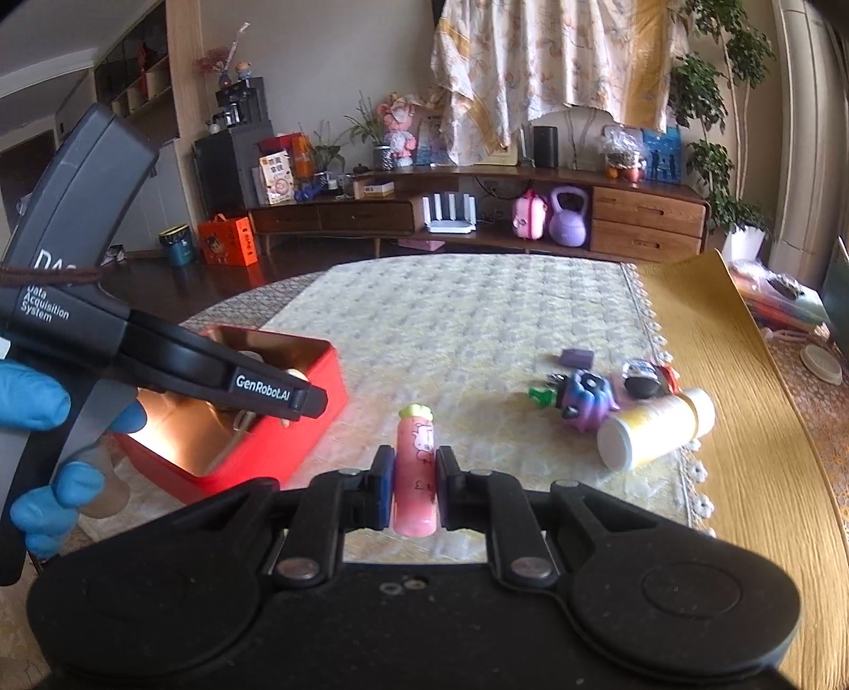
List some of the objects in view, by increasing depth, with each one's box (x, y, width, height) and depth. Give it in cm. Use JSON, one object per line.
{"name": "white plastic bottle", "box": [597, 389, 119, 82], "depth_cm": 25.4}
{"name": "purple octopus toy", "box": [555, 370, 64, 63], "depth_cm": 29.2}
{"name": "red box", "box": [117, 326, 230, 178], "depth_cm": 34.3}
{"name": "green toy", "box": [528, 387, 29, 21], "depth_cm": 35.1}
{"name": "purple block", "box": [558, 349, 36, 21], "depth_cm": 38.8}
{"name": "wooden tv cabinet", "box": [250, 166, 458, 96], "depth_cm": 135.0}
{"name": "purple kettlebell", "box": [549, 186, 40, 61], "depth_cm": 154.2}
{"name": "black speaker", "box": [533, 126, 26, 43], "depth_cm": 156.7}
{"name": "pink toy backpack", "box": [513, 189, 35, 51], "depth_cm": 158.8}
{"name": "white router", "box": [422, 192, 55, 42], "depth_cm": 192.5}
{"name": "red box", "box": [258, 133, 41, 23], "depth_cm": 211.0}
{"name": "orange box", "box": [198, 214, 60, 52], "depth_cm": 226.0}

